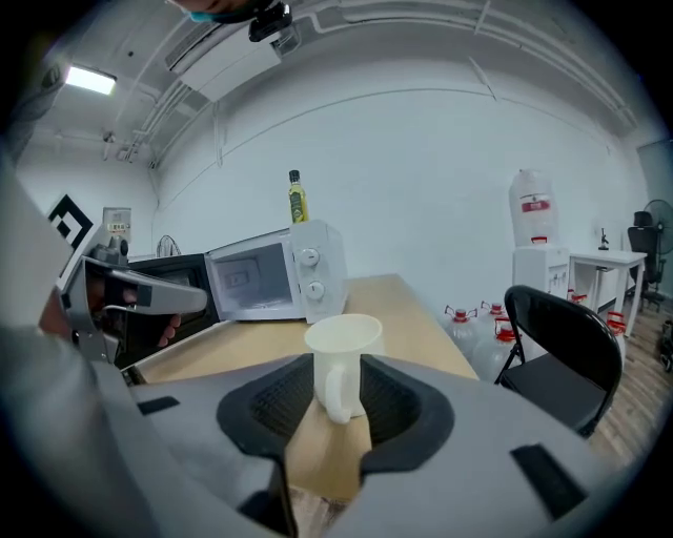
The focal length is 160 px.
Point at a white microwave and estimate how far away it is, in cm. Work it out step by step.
Position in the image: (288, 273)
Opposite edges: (270, 234), (287, 318)
Apparent span = sqrt((287 - 270)^2 + (318 - 234)^2) = 86 px
Actual span ≈ 22.8 cm
Depth = focal length * actual span / apparent span = 160 * 22.8 / 86 = 42.4 cm
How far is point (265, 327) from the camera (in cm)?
41.0
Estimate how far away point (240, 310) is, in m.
0.45
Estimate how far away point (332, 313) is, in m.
0.35
